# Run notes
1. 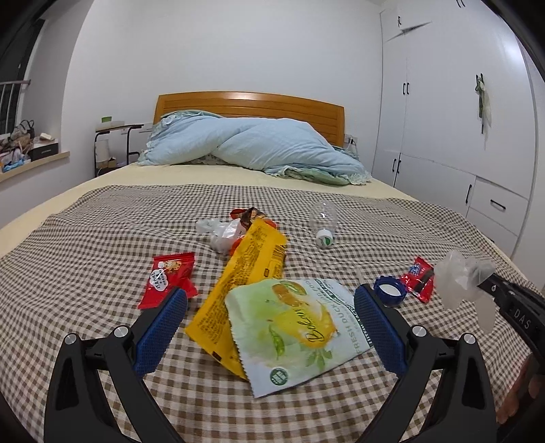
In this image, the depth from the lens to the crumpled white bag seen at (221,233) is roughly three hundred three millimetres.
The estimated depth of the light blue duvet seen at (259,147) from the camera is one thousand nine millimetres.
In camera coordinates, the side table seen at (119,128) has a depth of one thousand two hundred eighty millimetres.
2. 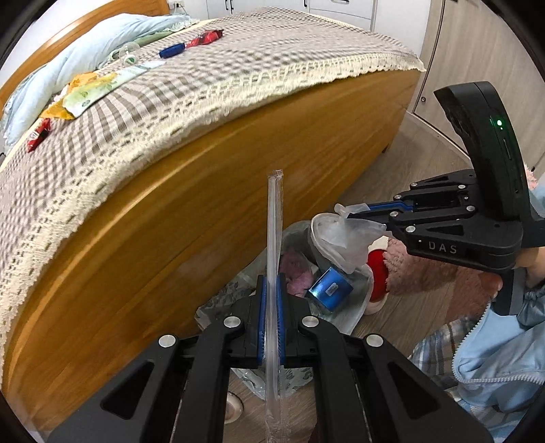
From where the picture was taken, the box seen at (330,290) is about three hundred forty-one millimetres away.
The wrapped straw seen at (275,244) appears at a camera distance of one hundred thirty-four millimetres.
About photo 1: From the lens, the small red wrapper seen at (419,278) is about two hundred sixty-nine millimetres away.
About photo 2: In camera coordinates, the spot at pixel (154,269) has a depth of one hundred sixty-one millimetres.
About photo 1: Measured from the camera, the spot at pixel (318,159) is nine hundred thirty-eight millimetres away.
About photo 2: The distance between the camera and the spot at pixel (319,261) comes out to three hundred ninety-three millimetres.
